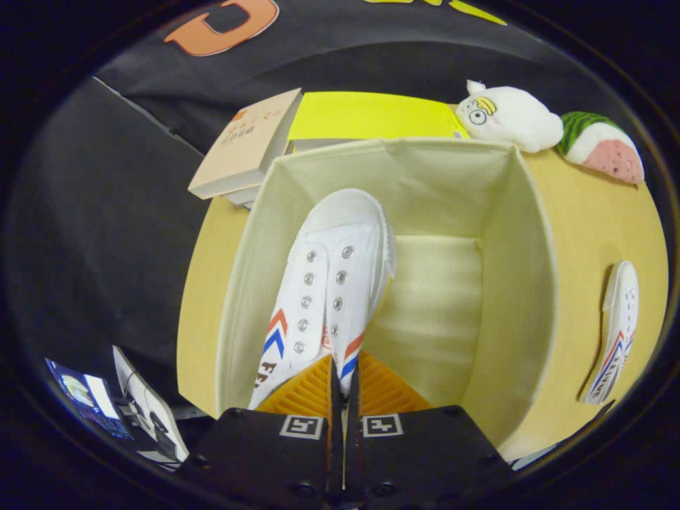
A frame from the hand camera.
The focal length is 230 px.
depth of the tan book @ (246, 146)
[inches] 11.7
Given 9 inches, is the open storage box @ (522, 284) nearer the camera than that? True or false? True.
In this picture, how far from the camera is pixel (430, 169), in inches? 6.2
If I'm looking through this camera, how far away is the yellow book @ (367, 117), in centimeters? 27.0
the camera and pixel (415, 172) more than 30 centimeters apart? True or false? False.
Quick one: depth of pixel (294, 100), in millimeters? 314
